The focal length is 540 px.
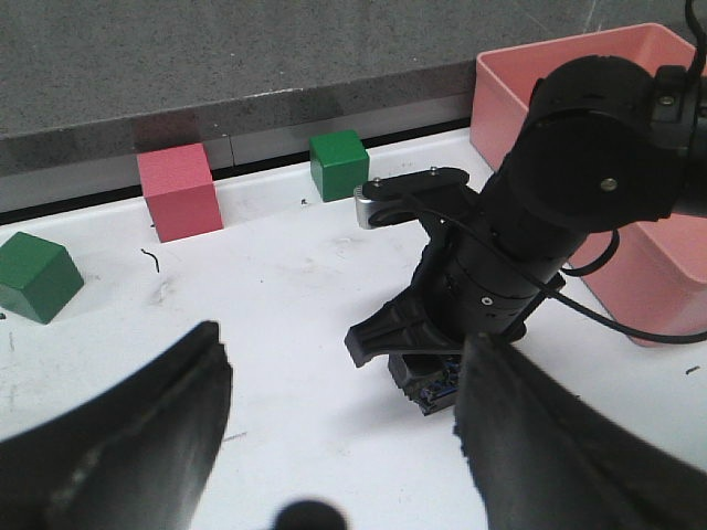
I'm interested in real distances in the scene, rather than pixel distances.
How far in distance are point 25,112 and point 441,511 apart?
47.0 centimetres

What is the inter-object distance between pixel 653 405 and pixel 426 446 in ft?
0.580

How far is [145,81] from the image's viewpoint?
52.2 cm

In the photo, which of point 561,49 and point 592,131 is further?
point 561,49

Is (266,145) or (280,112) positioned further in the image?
(266,145)

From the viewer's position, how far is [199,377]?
91 mm

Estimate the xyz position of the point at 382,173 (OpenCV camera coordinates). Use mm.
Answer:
(31, -72, 584)

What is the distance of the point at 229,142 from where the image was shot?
552 millimetres

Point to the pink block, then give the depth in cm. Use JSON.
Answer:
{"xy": [178, 191], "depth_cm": 47.2}

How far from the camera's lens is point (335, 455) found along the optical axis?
380 mm

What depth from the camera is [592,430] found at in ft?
0.247

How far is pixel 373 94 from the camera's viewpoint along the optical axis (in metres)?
0.556

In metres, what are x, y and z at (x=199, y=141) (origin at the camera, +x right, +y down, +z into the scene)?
(-0.150, -0.096, 0.528)

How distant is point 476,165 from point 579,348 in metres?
0.235

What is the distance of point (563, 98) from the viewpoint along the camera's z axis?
8.24 inches

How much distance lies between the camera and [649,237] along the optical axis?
0.393 metres

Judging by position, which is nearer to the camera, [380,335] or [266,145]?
[380,335]

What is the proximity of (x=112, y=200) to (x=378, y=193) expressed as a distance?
34.0 cm
